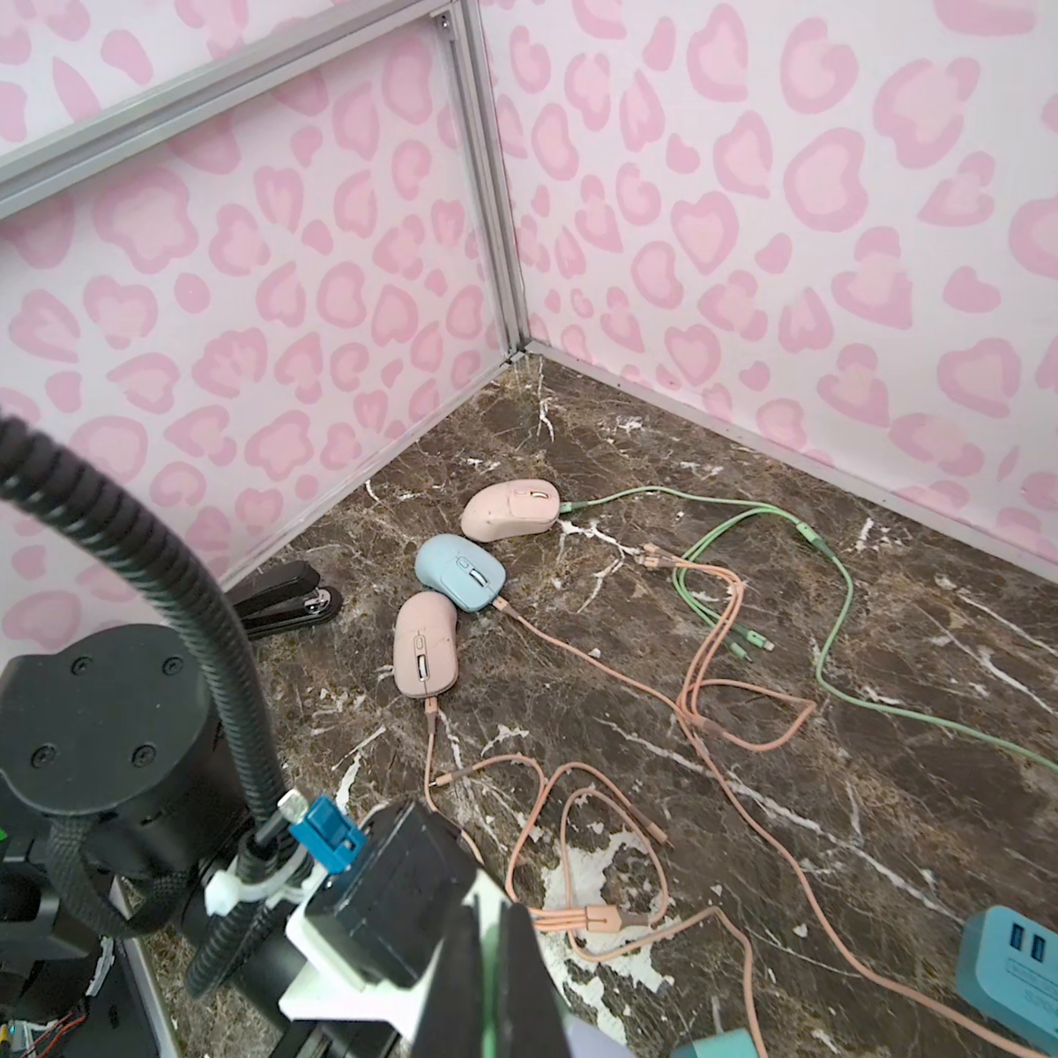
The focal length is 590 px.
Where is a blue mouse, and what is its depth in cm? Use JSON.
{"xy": [458, 573], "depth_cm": 58.9}
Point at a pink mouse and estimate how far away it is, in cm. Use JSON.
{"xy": [510, 508], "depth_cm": 62.6}
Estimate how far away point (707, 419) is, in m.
0.691
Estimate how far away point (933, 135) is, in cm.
41.5
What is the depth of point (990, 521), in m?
0.536
